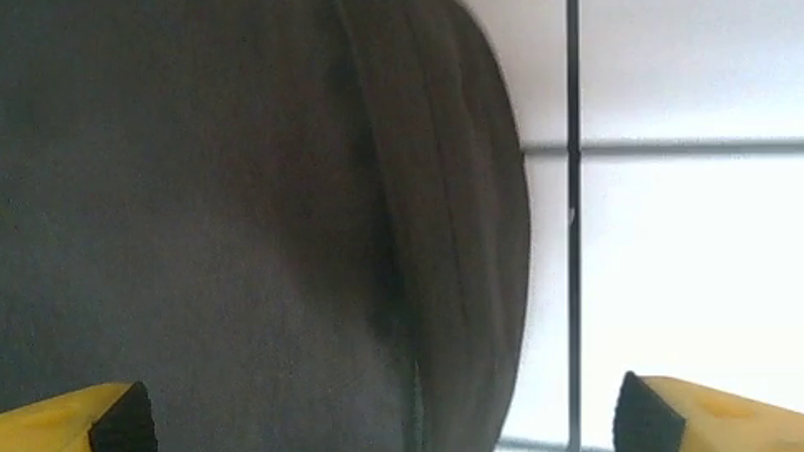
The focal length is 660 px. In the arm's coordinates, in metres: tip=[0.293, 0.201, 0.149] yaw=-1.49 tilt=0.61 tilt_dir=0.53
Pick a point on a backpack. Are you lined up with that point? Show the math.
Backpack: pixel (171, 185)
Going straight down, the gripper lands at: (499, 301)
Gap right in the image ≈ -0.078 m
Gap up in the image ≈ 0.039 m
Image right, in the arm's axes = (cos(yaw), sin(yaw)) = (cos(-1.49), sin(-1.49)) = (0.081, -0.997)
Image up, in the arm's axes = (-sin(yaw), cos(yaw)) = (0.997, 0.081)
Move = gap right × image right + gap up × image up = -0.078 × (0.081, -0.997) + 0.039 × (0.997, 0.081) = (0.033, 0.081) m
Target = tip + move = (0.293, 0.201) + (0.033, 0.081) = (0.326, 0.282) m
Length of the move = √(0.033² + 0.081²) = 0.087 m
Lined up (within 0.02 m)? 0.087 ≥ 0.02, so no
